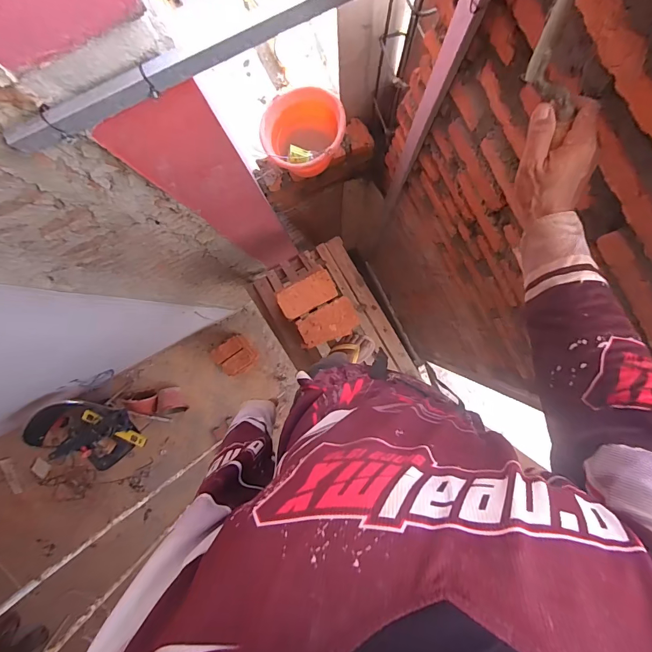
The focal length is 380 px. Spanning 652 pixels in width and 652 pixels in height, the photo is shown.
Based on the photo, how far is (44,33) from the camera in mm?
440

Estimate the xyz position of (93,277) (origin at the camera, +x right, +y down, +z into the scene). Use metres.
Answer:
(-0.741, -0.155, 1.225)

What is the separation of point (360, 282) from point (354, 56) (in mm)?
748

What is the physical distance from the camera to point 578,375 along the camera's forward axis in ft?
1.270

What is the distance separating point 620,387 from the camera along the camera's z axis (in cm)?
36.1

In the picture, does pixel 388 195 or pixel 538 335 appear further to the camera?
pixel 388 195

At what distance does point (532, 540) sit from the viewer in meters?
0.203

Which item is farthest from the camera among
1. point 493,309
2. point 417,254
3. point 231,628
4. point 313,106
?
point 417,254

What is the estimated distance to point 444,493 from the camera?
24.1cm

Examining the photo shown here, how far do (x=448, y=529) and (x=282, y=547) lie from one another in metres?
0.094

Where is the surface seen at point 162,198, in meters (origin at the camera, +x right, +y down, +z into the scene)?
(-0.405, -0.316, 0.949)

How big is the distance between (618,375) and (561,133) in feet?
0.844

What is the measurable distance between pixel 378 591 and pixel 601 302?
0.366m

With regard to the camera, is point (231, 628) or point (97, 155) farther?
point (97, 155)

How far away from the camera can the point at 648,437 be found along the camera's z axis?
1.092 feet

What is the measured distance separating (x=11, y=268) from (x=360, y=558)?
1.069 meters

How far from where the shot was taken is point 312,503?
24.2cm

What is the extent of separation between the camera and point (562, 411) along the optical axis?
40.0cm

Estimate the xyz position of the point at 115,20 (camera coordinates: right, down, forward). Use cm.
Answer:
(-25.2, -36.7, 46.0)

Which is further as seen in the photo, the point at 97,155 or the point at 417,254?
the point at 417,254

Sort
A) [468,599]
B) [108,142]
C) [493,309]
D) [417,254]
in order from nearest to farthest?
[468,599] → [108,142] → [493,309] → [417,254]

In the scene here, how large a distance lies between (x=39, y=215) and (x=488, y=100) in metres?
0.894

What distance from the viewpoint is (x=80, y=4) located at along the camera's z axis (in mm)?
427
